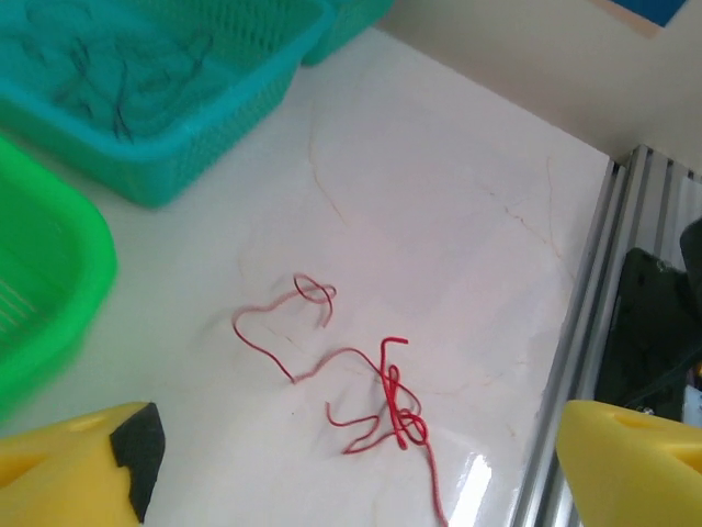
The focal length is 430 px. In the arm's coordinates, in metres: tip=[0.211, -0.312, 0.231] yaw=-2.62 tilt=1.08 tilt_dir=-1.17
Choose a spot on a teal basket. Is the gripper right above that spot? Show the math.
Teal basket: pixel (137, 90)
Where the gripper would land: (285, 516)
Offset right in the picture: about -0.176 m
Offset up in the picture: about 0.352 m
Picture right, in the arm's axes = (cos(yaw), sin(yaw)) = (cos(-2.62), sin(-2.62)) = (-0.867, -0.498)
Picture up, in the arm's axes = (-sin(yaw), cos(yaw)) = (0.498, -0.867)
Move = offset right * picture right + offset up * picture up = -0.176 * (-0.867, -0.498) + 0.352 * (0.498, -0.867) = (0.328, -0.218) m
Target = tip + move = (0.211, -0.312) + (0.328, -0.218) = (0.539, -0.530) m
Length of the move = sqrt(0.328^2 + (-0.218)^2) = 0.394 m
Lined up (within 0.02 m)? 0.394 >= 0.02, so no
